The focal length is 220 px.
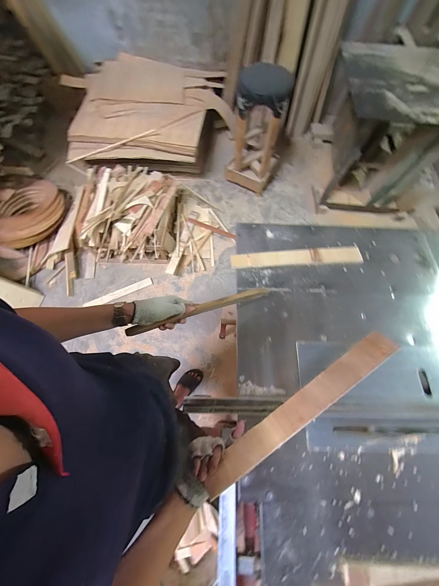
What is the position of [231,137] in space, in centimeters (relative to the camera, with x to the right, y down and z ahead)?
(10.3, -132.1, 185.5)

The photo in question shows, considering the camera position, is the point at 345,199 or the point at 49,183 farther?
the point at 49,183

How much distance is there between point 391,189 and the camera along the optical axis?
1.397 m

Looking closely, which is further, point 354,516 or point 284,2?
point 284,2

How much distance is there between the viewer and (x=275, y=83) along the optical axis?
1.096 meters

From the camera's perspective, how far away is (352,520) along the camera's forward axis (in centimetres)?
53.7

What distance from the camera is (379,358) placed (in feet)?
1.550

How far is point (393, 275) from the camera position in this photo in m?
0.774

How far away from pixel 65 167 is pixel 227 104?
136.2cm

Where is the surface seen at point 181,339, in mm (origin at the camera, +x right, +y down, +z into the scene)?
(-238, 294, 1381)

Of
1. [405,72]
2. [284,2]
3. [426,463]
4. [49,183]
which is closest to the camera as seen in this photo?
[426,463]

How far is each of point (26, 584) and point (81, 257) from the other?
1659 mm

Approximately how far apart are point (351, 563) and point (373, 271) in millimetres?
798

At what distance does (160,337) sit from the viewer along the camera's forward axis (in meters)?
1.375

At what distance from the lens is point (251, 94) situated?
1.136 meters

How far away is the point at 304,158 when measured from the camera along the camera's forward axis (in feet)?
5.626

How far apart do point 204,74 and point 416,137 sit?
1537 mm

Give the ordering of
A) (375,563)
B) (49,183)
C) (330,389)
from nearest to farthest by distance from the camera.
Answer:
(330,389) → (375,563) → (49,183)

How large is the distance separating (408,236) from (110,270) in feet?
5.403

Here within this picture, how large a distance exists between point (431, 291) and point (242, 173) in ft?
4.513

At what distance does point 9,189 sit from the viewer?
155.1cm

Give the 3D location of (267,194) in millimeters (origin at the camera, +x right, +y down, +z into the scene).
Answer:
(363, -754, 1666)
